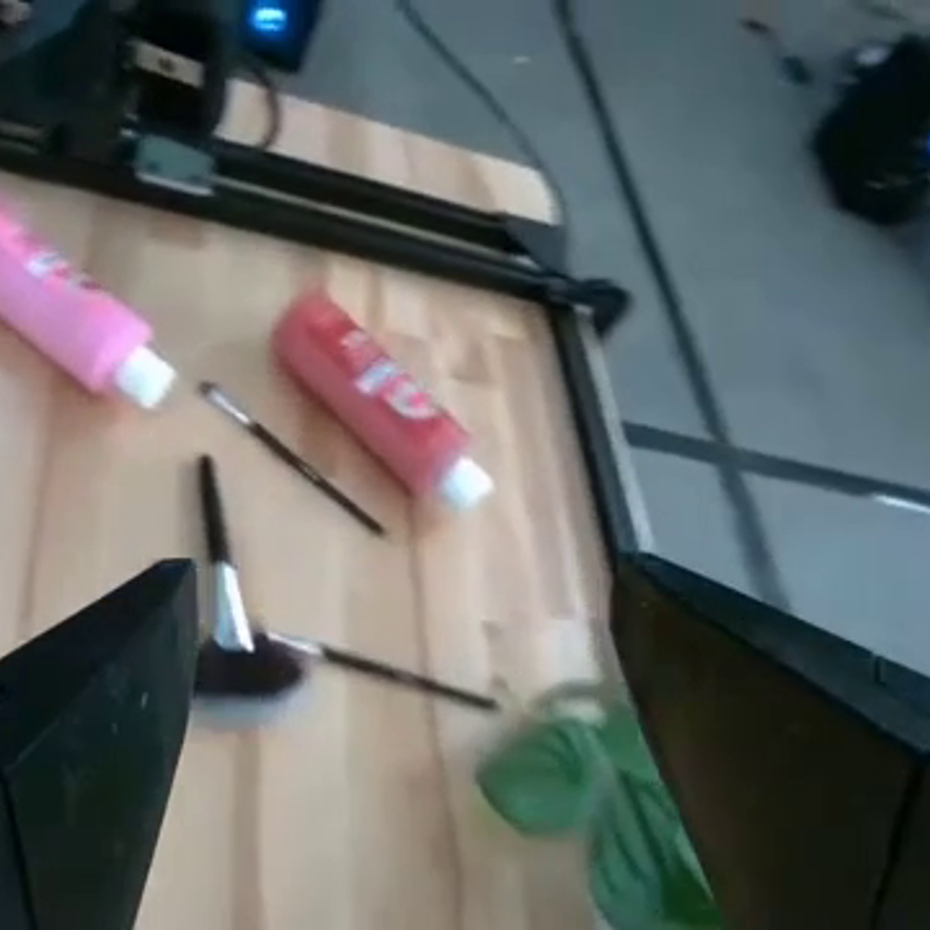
Input: To keep the red bottle seen at (334, 360) from colliding with the white cap seen at (145, 375), which sideways direction in the image should it not be moved, right or left?
Output: left
Input: Would moving the white cap seen at (145, 375) leftward in the camera view bring it horizontally closer to the red bottle seen at (334, 360)?
Output: no
